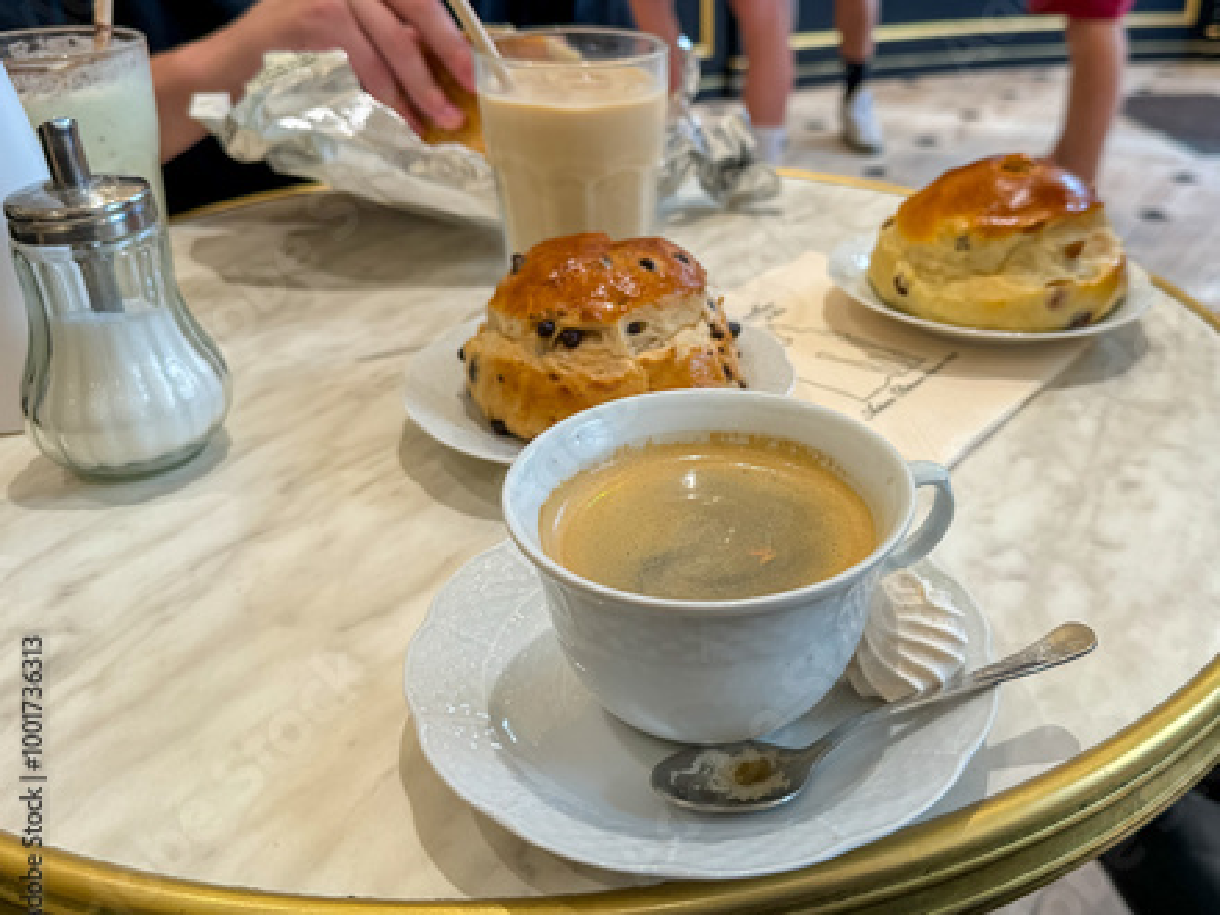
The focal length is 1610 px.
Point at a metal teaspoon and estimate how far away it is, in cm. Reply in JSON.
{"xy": [794, 763], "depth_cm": 39.9}
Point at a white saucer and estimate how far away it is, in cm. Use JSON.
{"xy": [605, 766], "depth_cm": 40.6}
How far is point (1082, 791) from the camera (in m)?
0.414
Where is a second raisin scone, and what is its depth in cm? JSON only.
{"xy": [597, 331], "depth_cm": 55.1}
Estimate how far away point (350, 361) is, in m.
0.643
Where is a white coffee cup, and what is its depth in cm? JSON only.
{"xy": [719, 636], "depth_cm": 37.9}
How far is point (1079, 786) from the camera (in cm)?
41.4
